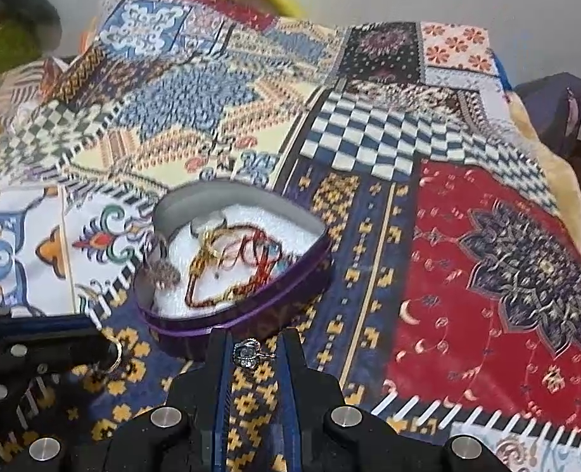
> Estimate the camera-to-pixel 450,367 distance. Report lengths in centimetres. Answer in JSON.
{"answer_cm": 16.4}
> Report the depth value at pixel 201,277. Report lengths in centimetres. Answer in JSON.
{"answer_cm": 18.7}
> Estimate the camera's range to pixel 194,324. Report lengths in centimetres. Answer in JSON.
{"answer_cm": 16.1}
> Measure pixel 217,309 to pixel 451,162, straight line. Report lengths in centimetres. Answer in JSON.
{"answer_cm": 23.3}
